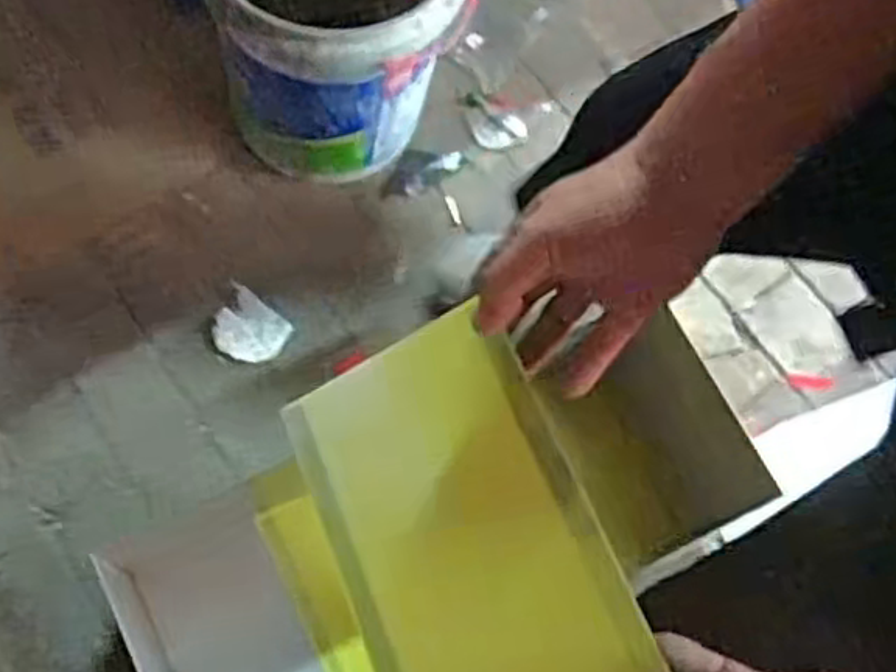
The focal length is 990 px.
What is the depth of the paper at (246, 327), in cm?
132.2
